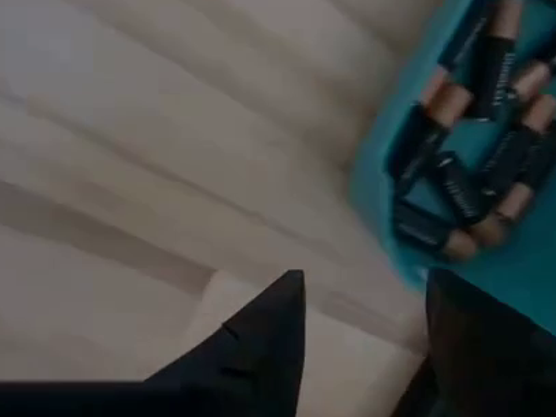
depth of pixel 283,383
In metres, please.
0.076 metres
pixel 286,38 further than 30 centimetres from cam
No
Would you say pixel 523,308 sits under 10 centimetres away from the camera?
No
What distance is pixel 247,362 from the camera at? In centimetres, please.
6.4 centimetres
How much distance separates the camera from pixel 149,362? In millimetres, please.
188 millimetres
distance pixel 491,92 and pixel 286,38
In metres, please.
0.086 metres
